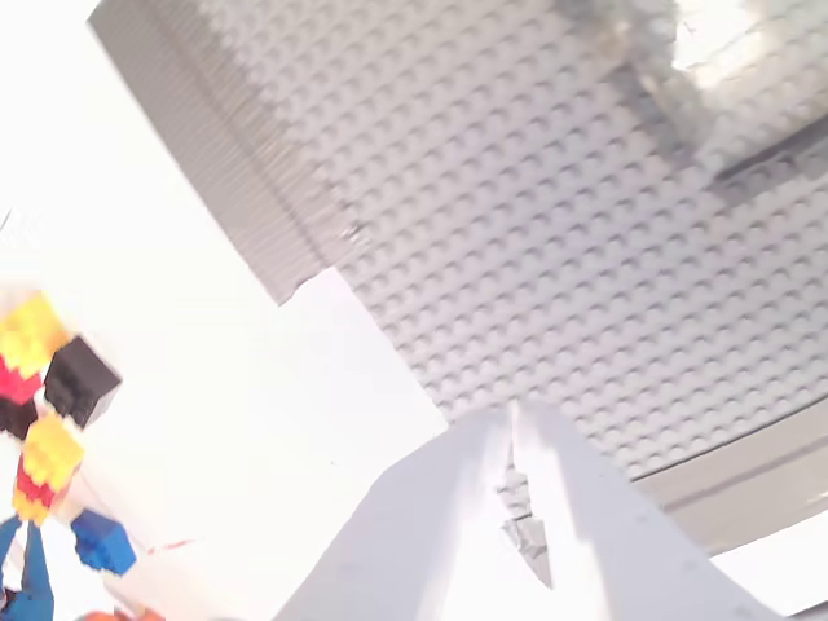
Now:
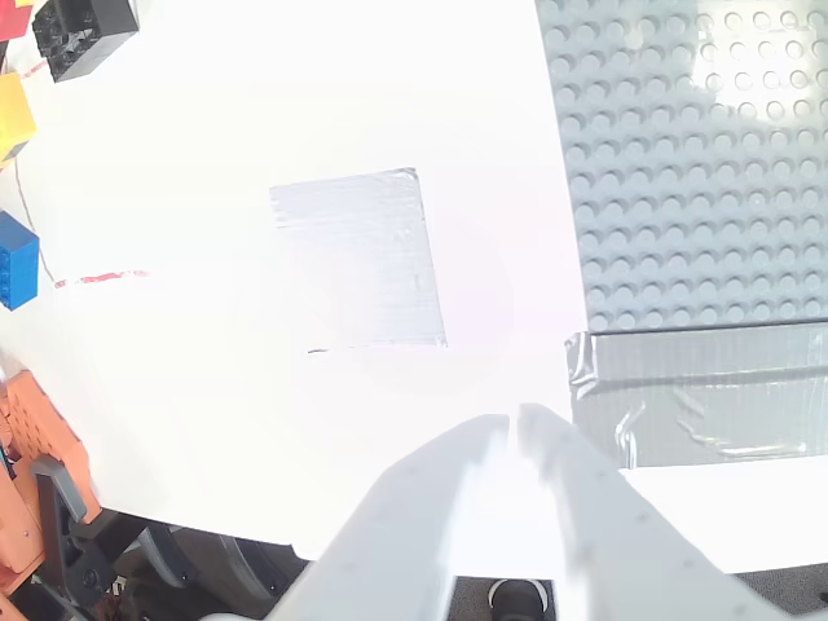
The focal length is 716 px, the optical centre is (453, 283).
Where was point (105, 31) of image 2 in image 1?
[99, 393]
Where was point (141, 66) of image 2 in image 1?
[138, 403]
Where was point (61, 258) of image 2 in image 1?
[144, 534]
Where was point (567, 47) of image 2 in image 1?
[399, 334]
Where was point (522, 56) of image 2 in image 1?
[373, 349]
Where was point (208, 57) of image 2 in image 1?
[179, 392]
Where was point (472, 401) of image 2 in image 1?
[452, 575]
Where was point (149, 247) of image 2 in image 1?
[201, 521]
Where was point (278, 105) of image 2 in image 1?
[239, 418]
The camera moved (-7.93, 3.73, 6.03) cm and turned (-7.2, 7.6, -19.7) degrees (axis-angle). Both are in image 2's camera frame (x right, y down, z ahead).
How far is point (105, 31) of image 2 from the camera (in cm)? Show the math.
Same point in image 1: (99, 393)
Lens distortion: too large to triangulate
Depth by eye ≈ 19.1 cm
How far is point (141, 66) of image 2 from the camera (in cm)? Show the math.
Same point in image 1: (138, 403)
Lens distortion: too large to triangulate
Depth by eye ≈ 21.5 cm
